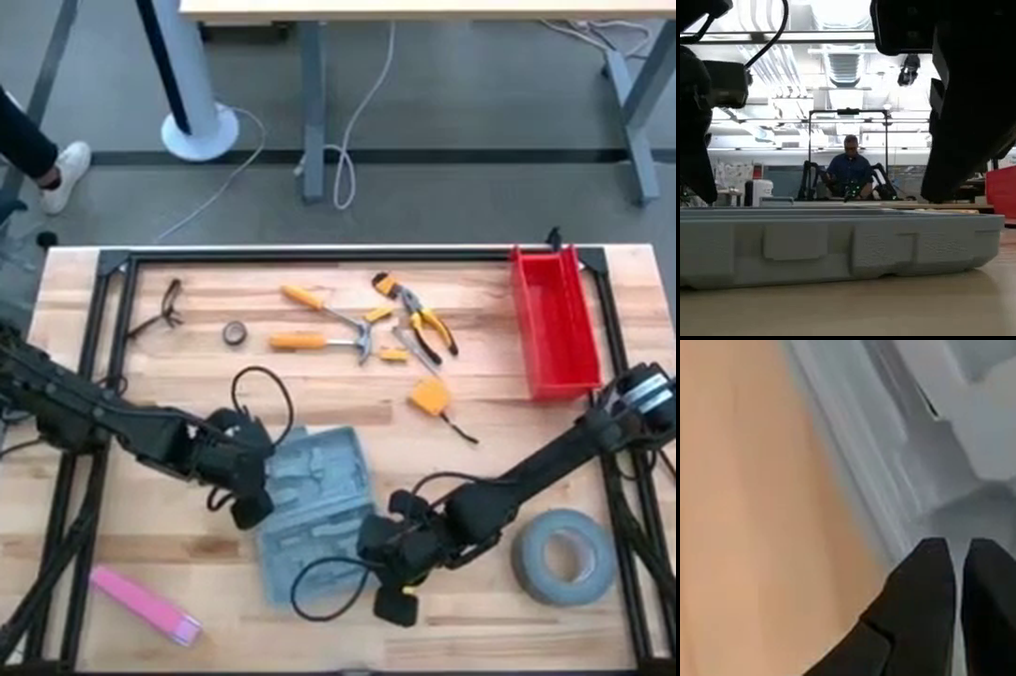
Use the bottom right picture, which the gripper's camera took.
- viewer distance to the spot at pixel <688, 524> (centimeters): 16.7
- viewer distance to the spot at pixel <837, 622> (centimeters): 15.2
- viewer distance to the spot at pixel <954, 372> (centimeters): 13.0
